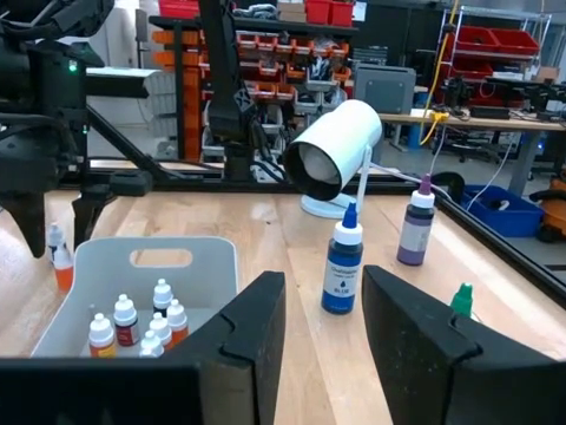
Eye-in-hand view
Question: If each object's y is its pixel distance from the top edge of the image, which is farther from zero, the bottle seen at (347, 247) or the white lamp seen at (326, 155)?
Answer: the bottle

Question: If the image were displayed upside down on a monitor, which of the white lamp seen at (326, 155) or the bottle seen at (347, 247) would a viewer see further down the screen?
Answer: the white lamp

